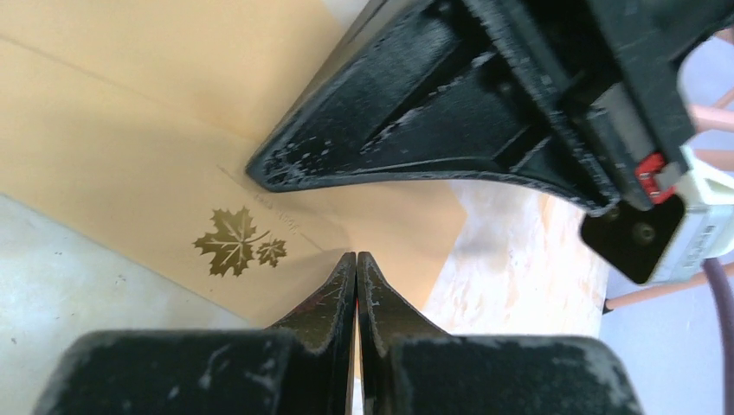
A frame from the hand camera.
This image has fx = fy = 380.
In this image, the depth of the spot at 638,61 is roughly ninety-two millimetres.
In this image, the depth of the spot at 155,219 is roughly one hundred eleven millimetres.
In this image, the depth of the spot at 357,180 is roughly one hundred twenty-three millimetres.
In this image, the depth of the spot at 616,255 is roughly one hundred sixty-four millimetres.
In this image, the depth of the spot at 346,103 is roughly one hundred nine millimetres.
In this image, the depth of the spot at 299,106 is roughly one hundred twelve millimetres.
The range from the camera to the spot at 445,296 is two hundred twenty-four millimetres.
